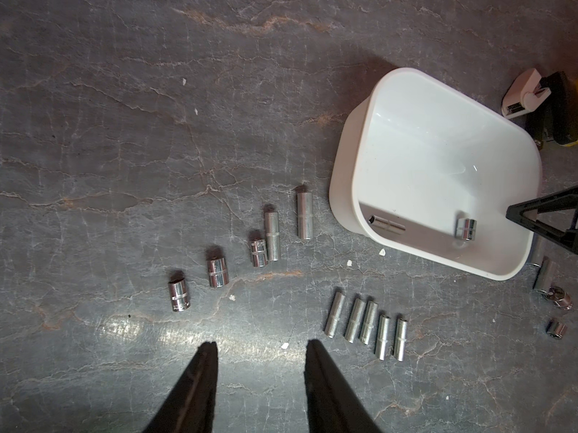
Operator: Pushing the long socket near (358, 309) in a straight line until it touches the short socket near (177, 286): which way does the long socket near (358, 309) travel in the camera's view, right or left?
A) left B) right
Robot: A
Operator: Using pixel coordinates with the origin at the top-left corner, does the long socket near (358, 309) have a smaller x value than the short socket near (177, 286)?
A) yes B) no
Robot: B
